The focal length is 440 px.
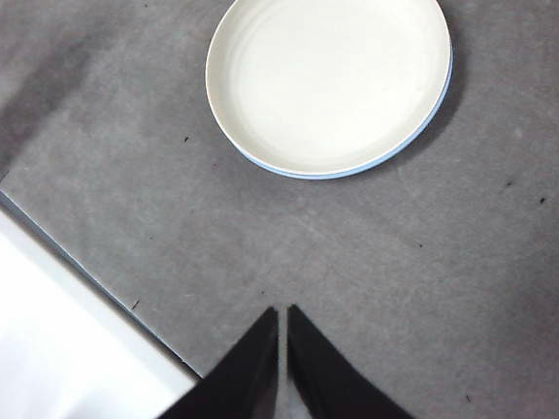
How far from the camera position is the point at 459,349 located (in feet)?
0.978

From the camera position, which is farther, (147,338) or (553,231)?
(147,338)

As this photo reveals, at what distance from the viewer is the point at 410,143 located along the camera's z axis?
35.5 cm

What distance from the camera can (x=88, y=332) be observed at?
0.378 m

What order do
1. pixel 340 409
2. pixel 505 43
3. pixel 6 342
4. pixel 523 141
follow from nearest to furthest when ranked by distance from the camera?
pixel 340 409 → pixel 523 141 → pixel 505 43 → pixel 6 342

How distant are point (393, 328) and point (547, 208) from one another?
0.454 feet

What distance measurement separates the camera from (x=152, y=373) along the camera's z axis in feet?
1.152

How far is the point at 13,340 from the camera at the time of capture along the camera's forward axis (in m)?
0.396

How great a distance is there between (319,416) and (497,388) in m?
0.263

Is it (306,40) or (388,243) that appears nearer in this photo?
(388,243)

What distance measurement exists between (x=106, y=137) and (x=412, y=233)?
0.311 m

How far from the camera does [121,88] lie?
1.507 feet

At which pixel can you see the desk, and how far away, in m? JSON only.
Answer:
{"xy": [447, 305], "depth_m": 0.309}

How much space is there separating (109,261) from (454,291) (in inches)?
11.47

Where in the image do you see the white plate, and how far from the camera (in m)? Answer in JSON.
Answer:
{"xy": [329, 72], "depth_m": 0.390}

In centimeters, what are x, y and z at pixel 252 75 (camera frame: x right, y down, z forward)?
(-2.5, -12.5, 41.0)

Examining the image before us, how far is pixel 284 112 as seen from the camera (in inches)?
15.32

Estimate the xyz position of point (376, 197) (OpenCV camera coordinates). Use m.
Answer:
(0.077, -0.010, 0.349)

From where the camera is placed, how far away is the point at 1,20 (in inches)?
21.61
